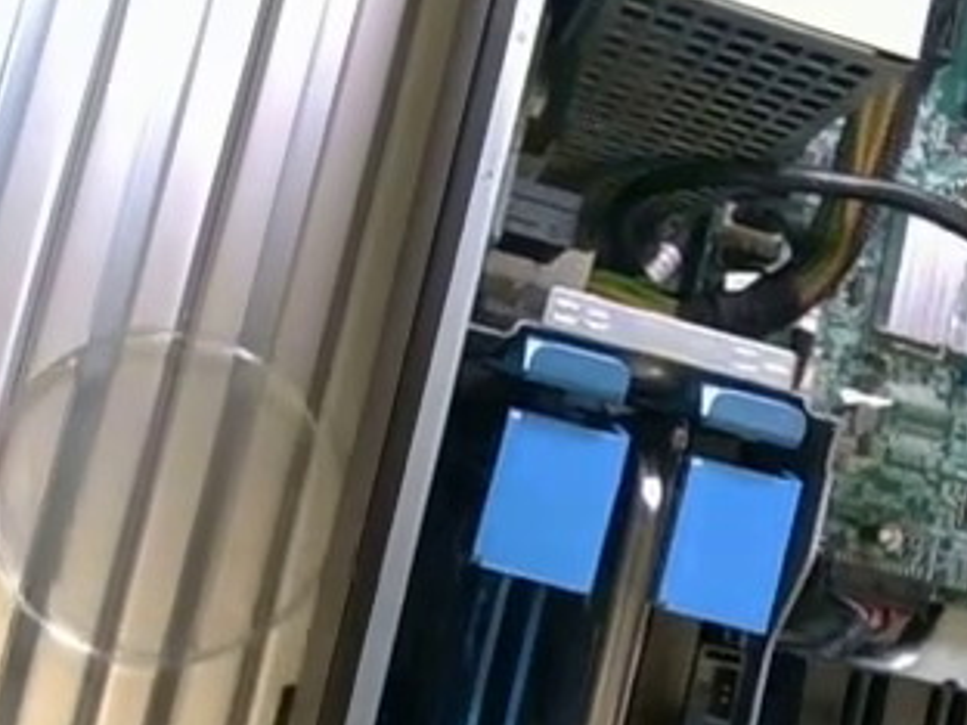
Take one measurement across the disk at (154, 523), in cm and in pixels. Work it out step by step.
Physical size ≈ 9.5 cm
Opposite edges: (126, 666), (192, 334)
Size in the image = √((192 − 126)² + (666 − 334)²) = 338 px
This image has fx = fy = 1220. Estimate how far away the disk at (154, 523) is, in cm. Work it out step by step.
Distance from the camera = focal length × physical size / size in the image = 1220 × 9.5 / 338 = 34.3 cm
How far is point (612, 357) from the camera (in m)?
0.206
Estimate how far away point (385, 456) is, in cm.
18.3
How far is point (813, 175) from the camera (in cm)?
26.4
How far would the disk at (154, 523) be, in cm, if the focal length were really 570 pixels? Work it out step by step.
Distance from the camera = focal length × physical size / size in the image = 570 × 9.5 / 338 = 16.0 cm
